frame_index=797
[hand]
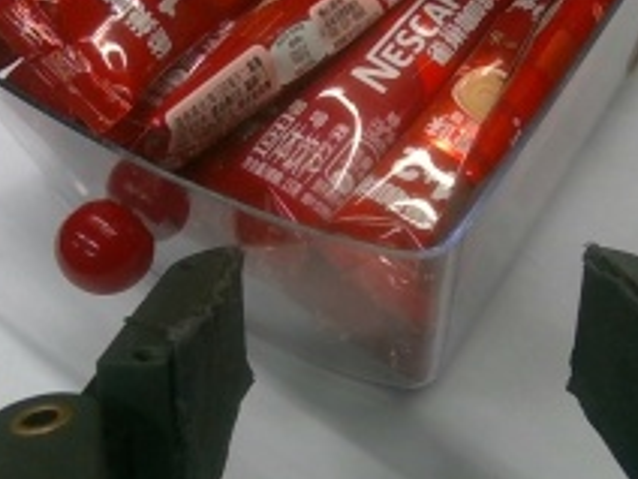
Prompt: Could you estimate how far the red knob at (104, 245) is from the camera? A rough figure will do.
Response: 116 millimetres

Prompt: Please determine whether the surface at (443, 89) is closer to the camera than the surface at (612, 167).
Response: yes

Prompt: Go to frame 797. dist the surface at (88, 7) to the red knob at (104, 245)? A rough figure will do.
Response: 44 millimetres

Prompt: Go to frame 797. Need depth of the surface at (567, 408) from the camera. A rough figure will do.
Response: 136 millimetres

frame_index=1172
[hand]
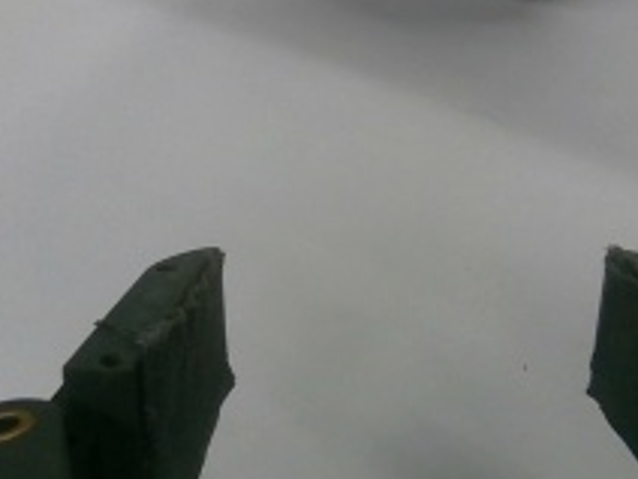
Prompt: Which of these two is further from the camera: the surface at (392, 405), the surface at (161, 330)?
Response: the surface at (392, 405)

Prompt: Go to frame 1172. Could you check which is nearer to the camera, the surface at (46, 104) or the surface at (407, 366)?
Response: the surface at (407, 366)

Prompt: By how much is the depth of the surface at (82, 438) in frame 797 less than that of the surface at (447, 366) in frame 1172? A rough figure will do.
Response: 84 millimetres

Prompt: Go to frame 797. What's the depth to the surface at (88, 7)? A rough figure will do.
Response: 122 millimetres

